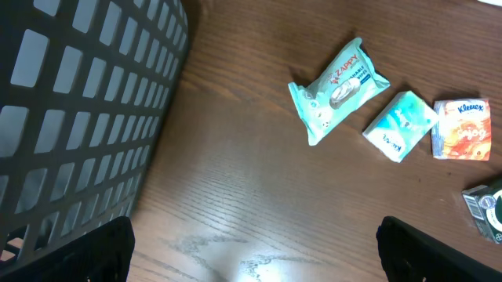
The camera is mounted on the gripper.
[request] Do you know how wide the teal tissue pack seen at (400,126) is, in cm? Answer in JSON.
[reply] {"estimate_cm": 5.4}
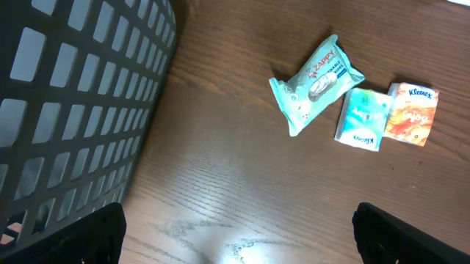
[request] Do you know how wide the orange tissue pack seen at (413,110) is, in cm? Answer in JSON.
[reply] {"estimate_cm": 5.1}
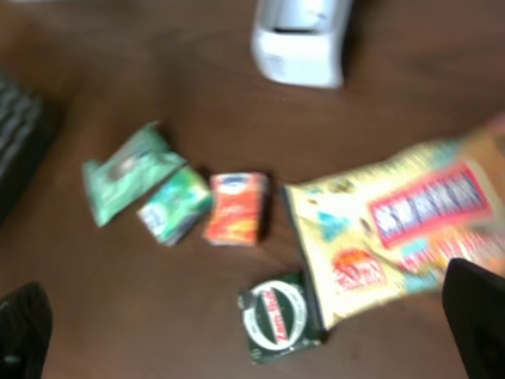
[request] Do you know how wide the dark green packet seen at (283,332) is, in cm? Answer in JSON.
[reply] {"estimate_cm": 5.9}
